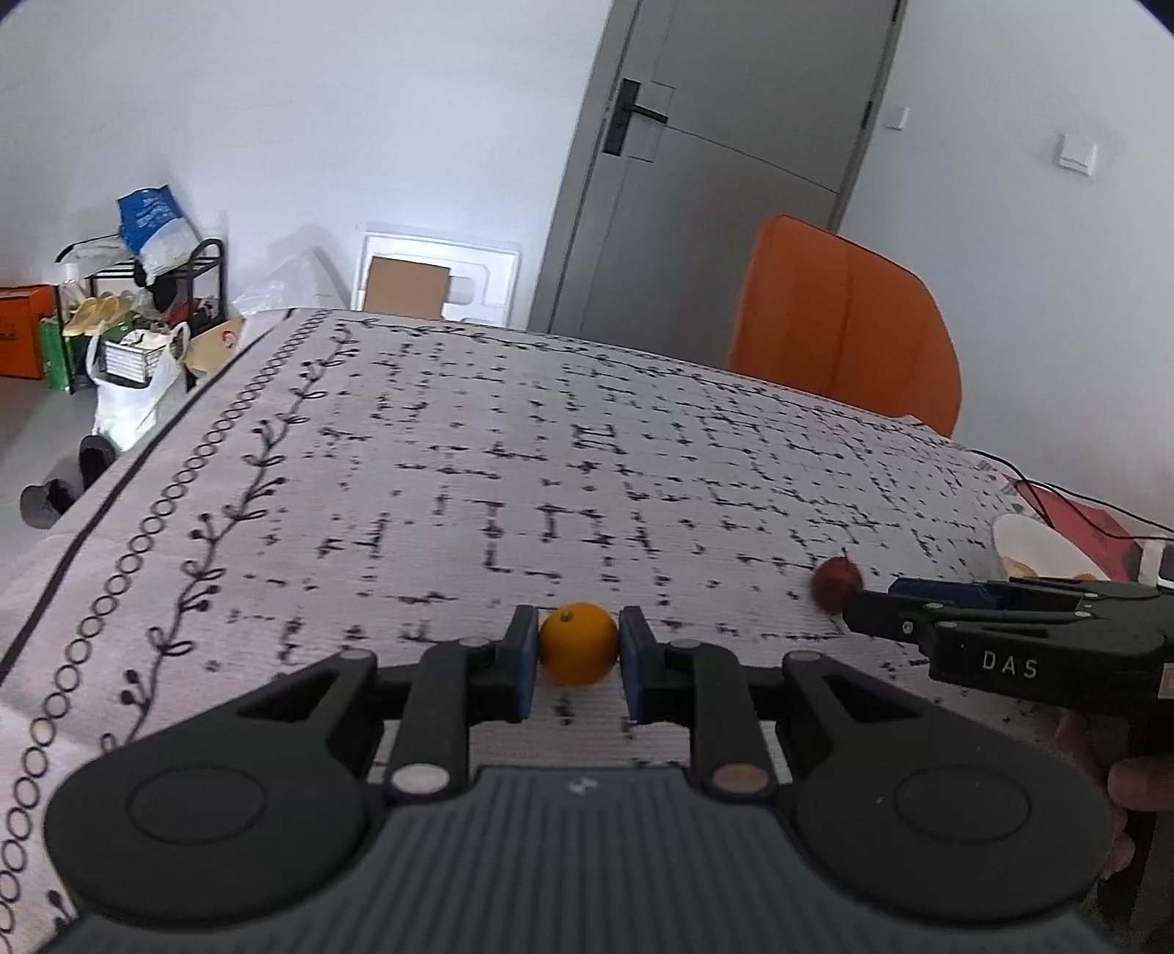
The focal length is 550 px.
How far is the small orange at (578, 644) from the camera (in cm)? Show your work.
Real size ≈ 2.1 cm
Opposite edges: (578, 602), (578, 685)
Size in pixels = 685 − 602 = 83 px
Distance = focal length × real size / size in pixels = 550 × 2.1 / 83 = 13.9 cm
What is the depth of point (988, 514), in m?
0.378
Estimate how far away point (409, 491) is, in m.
0.226
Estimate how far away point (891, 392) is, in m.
0.762
